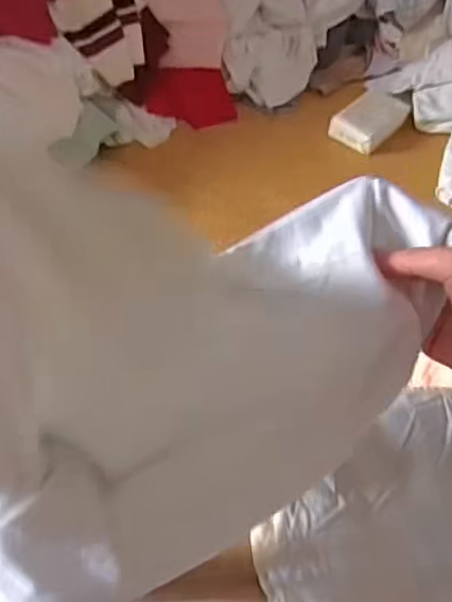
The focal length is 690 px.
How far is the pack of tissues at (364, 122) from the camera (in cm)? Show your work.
Edges: (341, 144), (397, 95)
True size ≈ 9.7 cm
Size in the image = √((397 − 341)² + (144 − 95)²) = 74 px
Depth = focal length × true size ÷ size in the image = 690 × 9.7 ÷ 74 = 90.4 cm
